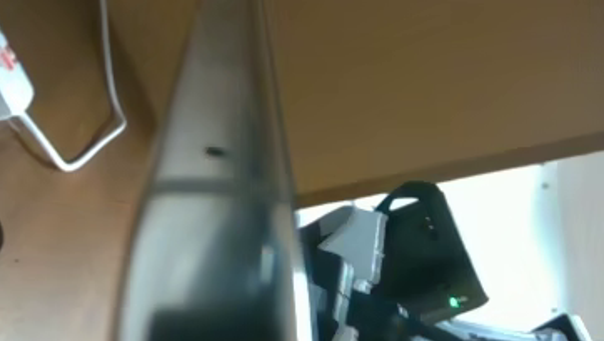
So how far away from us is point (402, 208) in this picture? It's roughly 277 millimetres from the lens.
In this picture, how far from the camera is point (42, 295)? Around 484 millimetres.
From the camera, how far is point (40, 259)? It's about 495 millimetres away.
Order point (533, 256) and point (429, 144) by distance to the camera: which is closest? Point (429, 144) is in front.
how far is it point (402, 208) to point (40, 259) About 377 millimetres, straight-line.
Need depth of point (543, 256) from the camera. The depth is 3096 millimetres.
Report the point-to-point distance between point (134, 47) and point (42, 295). Estimated: 494 millimetres.
